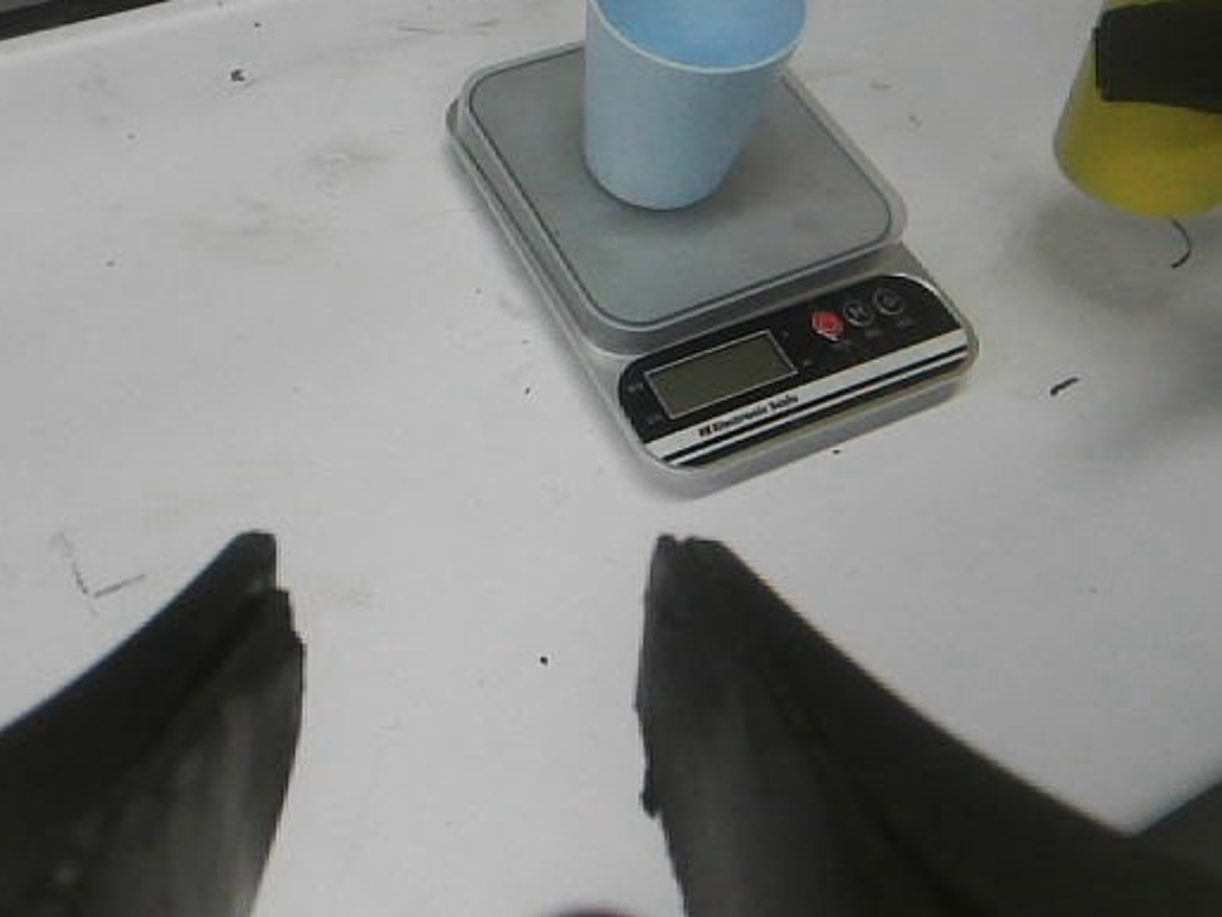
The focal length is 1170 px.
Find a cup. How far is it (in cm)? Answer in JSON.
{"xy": [699, 10], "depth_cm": 43.2}
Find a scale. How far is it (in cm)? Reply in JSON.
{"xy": [756, 325], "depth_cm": 44.3}
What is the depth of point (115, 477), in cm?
41.4
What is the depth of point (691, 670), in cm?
10.9
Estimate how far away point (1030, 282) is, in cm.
49.3
